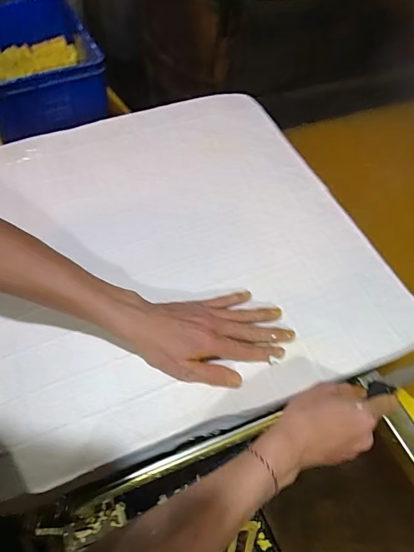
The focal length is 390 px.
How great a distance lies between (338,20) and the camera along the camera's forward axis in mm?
931

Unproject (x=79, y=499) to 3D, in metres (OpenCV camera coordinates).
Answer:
(-0.145, 0.254, 0.402)

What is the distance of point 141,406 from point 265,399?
0.133 metres

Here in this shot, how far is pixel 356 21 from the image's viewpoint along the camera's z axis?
3.048 ft

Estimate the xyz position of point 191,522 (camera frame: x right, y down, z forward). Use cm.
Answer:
(-1.2, 19.4, 28.2)

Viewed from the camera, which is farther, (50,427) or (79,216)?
(79,216)

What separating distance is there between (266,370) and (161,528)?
20.0cm

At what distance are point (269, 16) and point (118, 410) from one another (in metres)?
0.918

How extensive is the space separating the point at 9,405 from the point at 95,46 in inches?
44.45

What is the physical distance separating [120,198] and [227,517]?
0.439 metres

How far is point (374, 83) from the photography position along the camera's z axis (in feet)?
3.188

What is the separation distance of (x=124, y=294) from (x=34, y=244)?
0.333 ft

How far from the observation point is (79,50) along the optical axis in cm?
144.6

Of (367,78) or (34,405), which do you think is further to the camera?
(367,78)

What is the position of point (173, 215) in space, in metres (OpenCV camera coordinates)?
(-0.048, -0.083, 0.561)

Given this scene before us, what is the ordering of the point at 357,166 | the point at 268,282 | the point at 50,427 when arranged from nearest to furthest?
the point at 50,427 → the point at 268,282 → the point at 357,166

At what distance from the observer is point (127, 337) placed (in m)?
0.388

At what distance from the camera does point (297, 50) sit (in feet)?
3.190

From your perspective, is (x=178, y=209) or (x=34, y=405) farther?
(x=178, y=209)

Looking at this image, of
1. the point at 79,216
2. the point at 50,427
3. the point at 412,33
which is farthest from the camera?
the point at 412,33

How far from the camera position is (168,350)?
39.0 cm

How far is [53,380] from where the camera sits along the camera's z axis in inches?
15.90

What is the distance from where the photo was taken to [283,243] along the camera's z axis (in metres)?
0.527
